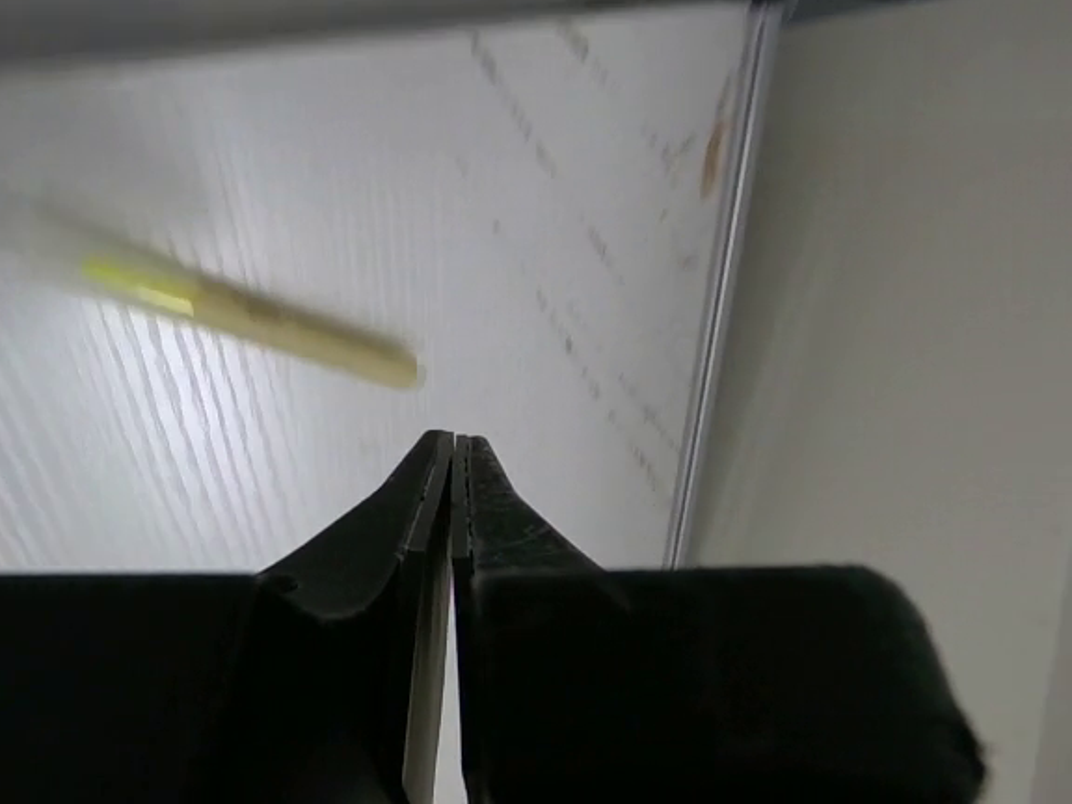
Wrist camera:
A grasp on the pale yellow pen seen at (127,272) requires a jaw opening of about 1.2 cm.
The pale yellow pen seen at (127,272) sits 17.5 cm from the camera.
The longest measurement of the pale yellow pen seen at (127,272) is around 12.6 cm.
